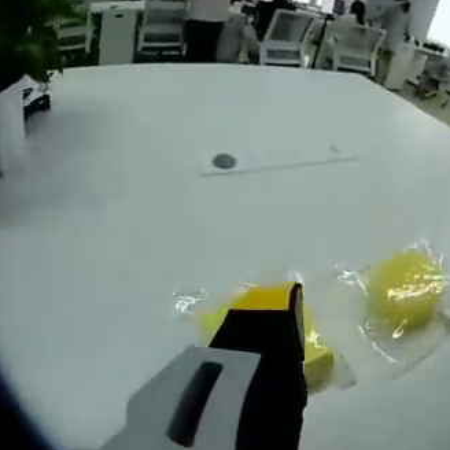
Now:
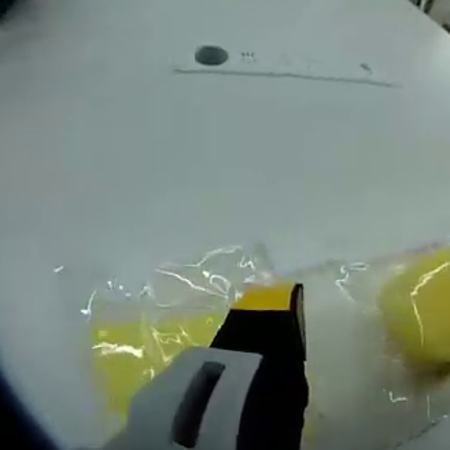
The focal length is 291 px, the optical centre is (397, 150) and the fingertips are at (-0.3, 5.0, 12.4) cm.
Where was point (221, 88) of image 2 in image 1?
[239, 184]
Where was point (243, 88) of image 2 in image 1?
[253, 180]
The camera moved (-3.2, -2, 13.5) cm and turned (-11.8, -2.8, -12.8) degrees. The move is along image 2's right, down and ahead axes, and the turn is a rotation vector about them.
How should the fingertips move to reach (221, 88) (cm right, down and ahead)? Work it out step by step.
Match in image 1: (239, 184)
Lens distortion: significant, but it mostly cancels in the depth
With the camera's turn undone = (239, 184) rotated by (11.8, 2.8, 12.8) degrees = (259, 90)
Shift in x = 259 - 221 = 38 px
Pixels from centre = 259 - 397 = -138 px
Depth = (focal length * move right - pixels from centre * move ahead) / shift = (291 * (-3.2) - (-138) * 13.5) / 38 = (-931.2 - (-1863)) / 38 = 931.8 / 38 = 24.5 cm
Right of the camera: about -17.4 cm
Down from the camera: about -6.1 cm
Offset = (right, down, depth) - fingertips = (-17.4, -6.1, 24.5) - (-0.3, 5.0, 12.4) = (-17.1, -11.1, 12.1) cm
Would closing now pinch that exact spot? no
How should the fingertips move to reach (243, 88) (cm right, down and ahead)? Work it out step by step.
Match in image 1: (253, 180)
Lens distortion: significant, but it mostly cancels in the depth
With the camera's turn undone = (253, 180) rotated by (11.8, 2.8, 12.8) degrees = (272, 90)
Shift in x = 272 - 243 = 29 px
Pixels from centre = 272 - 397 = -125 px
Depth = (focal length * move right - pixels from centre * move ahead) / shift = (291 * (-3.2) - (-125) * 13.5) / 29 = (-931.2 - (-1687.5)) / 29 = 756.3 / 29 = 26.1 cm
Right of the camera: about -15.6 cm
Down from the camera: about -6.3 cm
Offset = (right, down, depth) - fingertips = (-15.6, -6.3, 26.1) - (-0.3, 5.0, 12.4) = (-15.3, -11.3, 13.7) cm
Would closing now pinch that exact spot? no
